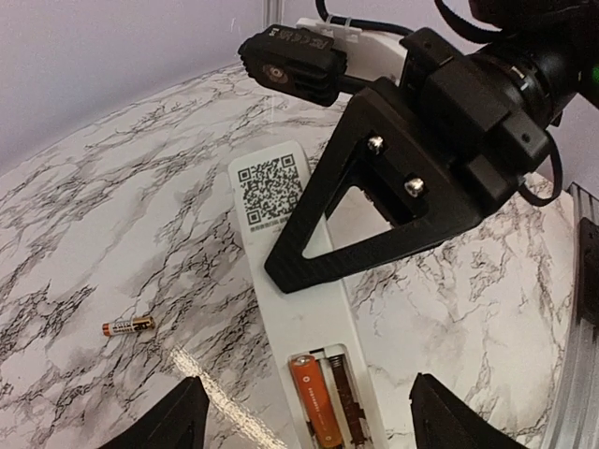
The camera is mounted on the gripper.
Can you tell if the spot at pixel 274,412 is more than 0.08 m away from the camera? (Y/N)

Y.

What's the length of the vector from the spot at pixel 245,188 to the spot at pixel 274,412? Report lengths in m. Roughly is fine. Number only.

0.15

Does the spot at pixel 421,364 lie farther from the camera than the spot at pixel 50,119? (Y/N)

N.

